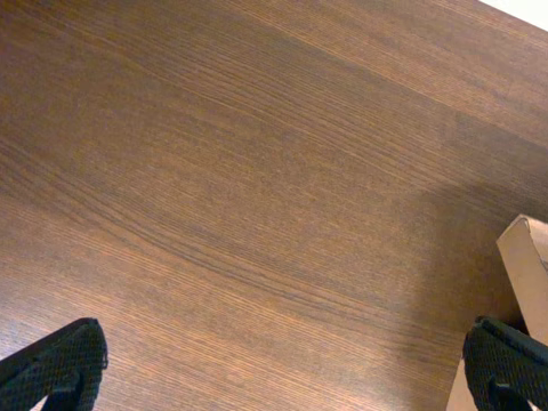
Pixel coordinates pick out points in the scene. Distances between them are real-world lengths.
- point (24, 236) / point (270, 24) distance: 33.4 centimeters
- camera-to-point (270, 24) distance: 41.6 centimeters
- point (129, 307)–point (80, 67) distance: 25.2 centimeters
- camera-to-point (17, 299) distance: 35.1 centimeters
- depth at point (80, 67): 39.4 centimeters
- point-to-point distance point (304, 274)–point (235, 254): 7.1 centimeters
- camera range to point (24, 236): 36.1 centimeters
